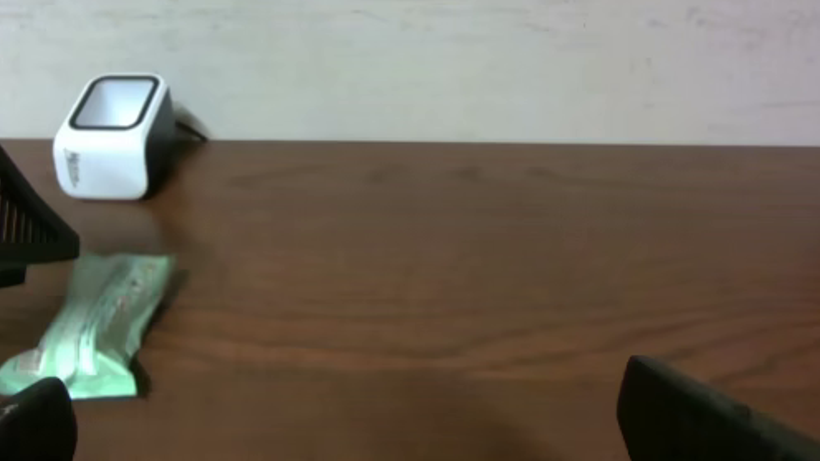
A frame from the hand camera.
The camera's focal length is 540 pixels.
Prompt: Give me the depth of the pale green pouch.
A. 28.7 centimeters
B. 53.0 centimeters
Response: A

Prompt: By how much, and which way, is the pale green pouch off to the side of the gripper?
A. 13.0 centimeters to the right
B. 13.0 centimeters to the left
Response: B

